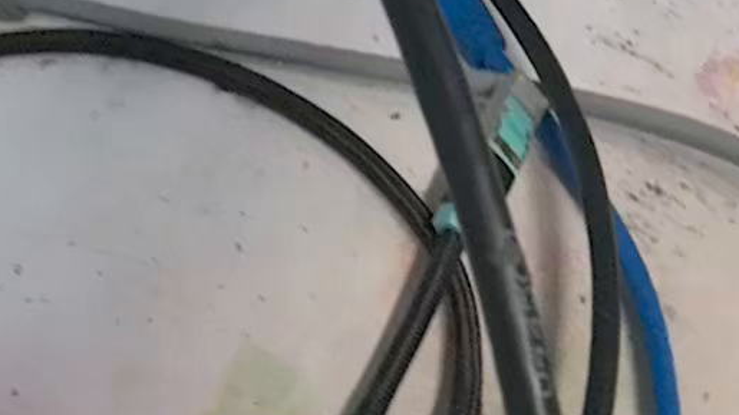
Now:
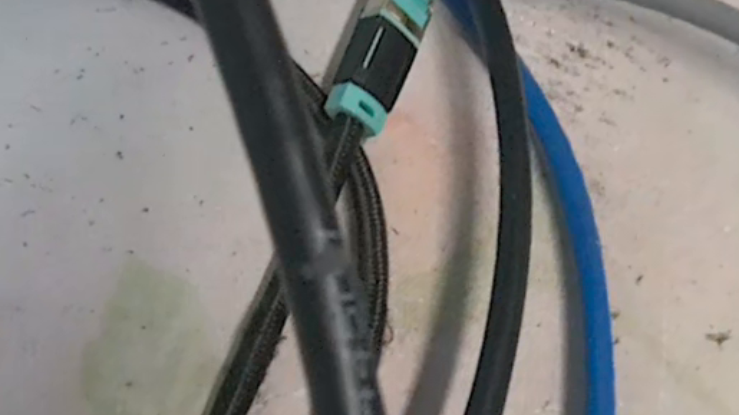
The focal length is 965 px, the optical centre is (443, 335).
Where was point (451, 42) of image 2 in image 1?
[543, 173]
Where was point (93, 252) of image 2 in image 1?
[213, 332]
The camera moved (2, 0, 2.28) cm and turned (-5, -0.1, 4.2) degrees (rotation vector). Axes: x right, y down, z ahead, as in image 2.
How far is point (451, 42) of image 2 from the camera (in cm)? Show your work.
In image 1: (543, 173)
Lens distortion: small, but non-square pixels can throw off triangulation
Depth by eye ≈ 22.2 cm
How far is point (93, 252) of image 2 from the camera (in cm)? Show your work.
In image 1: (213, 332)
Lens distortion: small
Corrected for the turn = (213, 332) rotated by (5, 0.1, -4.2) degrees = (211, 265)
Parallax in x = 211 - 93 = 118 px
Pixels from centre = 211 - 443 = -232 px
Depth = (focal length * move right - pixels from centre * move ahead) / parallax = (965 * 2 - (-232) * 2.28) / 118 = (1930 - (-528.96)) / 118 = 2458.96 / 118 = 20.8 cm
